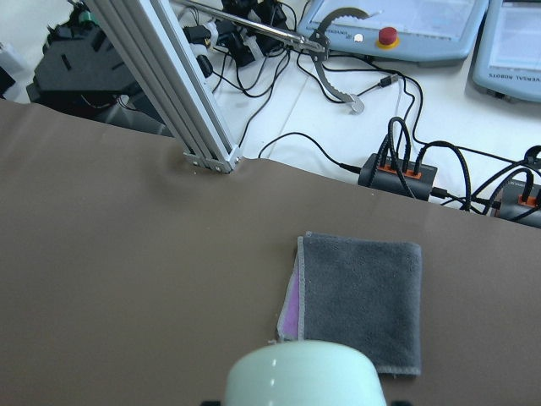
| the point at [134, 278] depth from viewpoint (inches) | 17.7 |
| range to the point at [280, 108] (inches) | 26.3 |
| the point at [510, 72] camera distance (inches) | 22.3 |
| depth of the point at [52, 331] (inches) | 17.2 |
